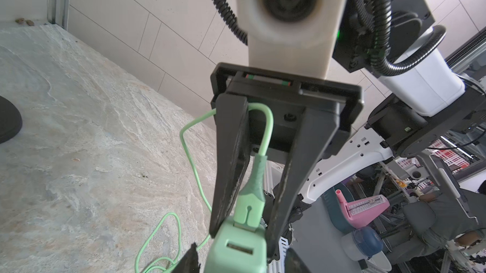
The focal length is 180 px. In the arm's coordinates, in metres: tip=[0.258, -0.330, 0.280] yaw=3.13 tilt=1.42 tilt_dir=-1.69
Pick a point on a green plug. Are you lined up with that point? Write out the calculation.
Green plug: at (251, 199)
Spot straight below the gripper: (241, 253)
Error right in the picture ~ -0.006 m (measured in the arm's xy plane; from this camera angle, the point appears right of the landing spot)
Error up in the picture ~ 0.017 m
Picture right, in the arm's axes = (cos(yaw), sin(yaw)) = (cos(3.13), sin(3.13)) = (-1.000, 0.012)
Picture up, in the arm's axes = (-sin(yaw), cos(yaw)) = (-0.012, -1.000)
Move = error right * picture right + error up * picture up = -0.006 * (-1.000, 0.012) + 0.017 * (-0.012, -1.000) = (0.006, -0.017) m
Target = tip + move = (0.258, -0.330) + (0.006, -0.017) = (0.264, -0.347) m
Length of the move = sqrt(0.006**2 + (-0.017)**2) = 0.018 m
Lined up (within 0.02 m)? 0.018 < 0.02, so yes
